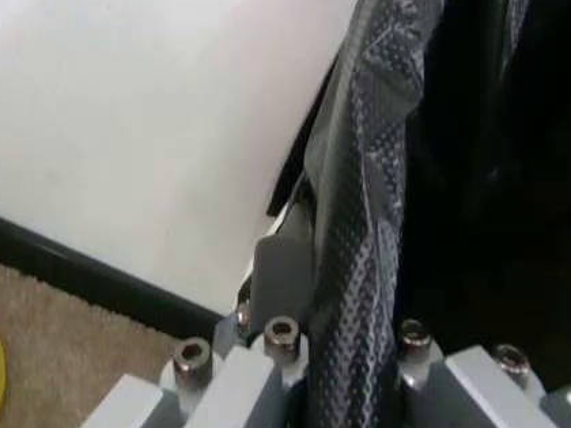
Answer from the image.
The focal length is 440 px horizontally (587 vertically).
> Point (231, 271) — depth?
About 20.4in.
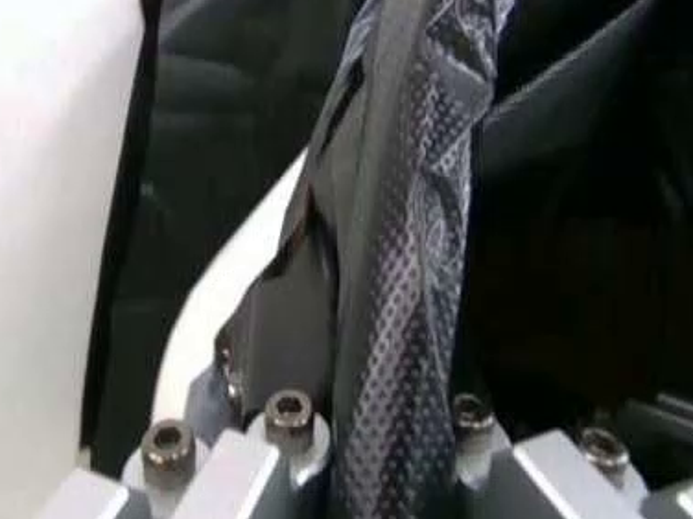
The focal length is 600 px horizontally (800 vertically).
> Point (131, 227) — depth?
About 15.1in.
